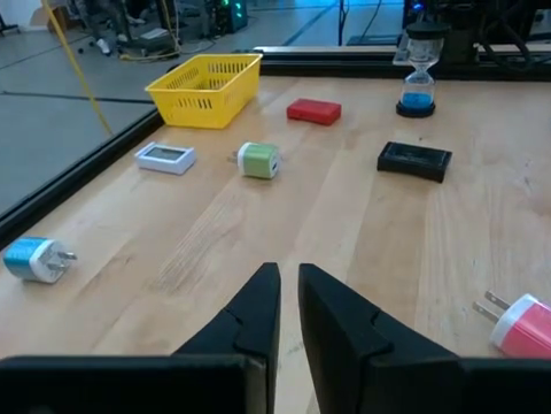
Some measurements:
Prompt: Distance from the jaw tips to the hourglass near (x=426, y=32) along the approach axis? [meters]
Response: ~0.360 m

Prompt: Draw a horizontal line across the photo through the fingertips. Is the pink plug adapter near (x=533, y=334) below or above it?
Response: below

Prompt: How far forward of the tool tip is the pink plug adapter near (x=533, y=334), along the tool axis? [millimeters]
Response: ~59 mm

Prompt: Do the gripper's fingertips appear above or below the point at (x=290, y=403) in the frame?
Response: above

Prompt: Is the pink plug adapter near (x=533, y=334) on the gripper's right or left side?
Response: right

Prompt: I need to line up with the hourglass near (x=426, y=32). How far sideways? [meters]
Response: right 0.183 m

